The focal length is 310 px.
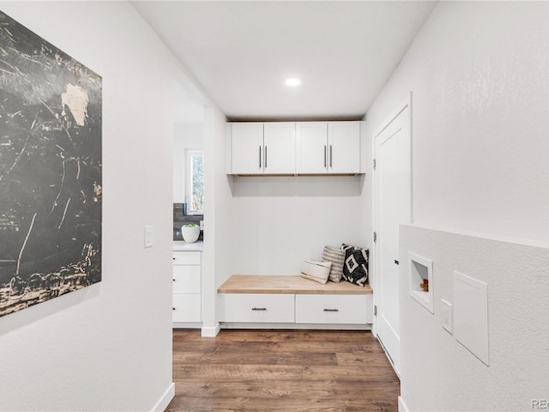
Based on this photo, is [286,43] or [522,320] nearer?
[522,320]

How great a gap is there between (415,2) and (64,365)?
2.35m

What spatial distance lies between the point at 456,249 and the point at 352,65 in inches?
66.1

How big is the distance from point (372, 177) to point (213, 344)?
2.36 m

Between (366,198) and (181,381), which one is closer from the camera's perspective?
(181,381)

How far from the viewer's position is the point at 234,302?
3.47 meters

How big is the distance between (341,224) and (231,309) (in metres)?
1.69

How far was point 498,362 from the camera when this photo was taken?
1.00 meters

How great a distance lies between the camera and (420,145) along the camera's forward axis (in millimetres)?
1872

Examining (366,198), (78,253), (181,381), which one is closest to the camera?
(78,253)

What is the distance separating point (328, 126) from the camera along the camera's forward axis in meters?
3.71

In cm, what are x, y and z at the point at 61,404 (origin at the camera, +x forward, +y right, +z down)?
(124, -82, 77)

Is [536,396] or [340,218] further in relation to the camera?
[340,218]

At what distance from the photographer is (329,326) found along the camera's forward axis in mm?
3463

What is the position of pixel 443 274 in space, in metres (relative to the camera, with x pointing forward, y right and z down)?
(1.39, 0.76, 0.31)

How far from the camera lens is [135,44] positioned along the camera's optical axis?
1753mm

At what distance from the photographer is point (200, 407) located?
7.02 ft

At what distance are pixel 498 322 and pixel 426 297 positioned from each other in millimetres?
602

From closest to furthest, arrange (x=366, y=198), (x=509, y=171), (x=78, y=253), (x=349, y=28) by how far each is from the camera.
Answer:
1. (x=509, y=171)
2. (x=78, y=253)
3. (x=349, y=28)
4. (x=366, y=198)

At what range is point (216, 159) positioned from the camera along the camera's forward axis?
3.37 meters

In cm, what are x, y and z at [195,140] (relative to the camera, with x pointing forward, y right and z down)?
(435, -108, -90)

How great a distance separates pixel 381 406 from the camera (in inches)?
82.9

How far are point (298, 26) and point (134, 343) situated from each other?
2.05 meters
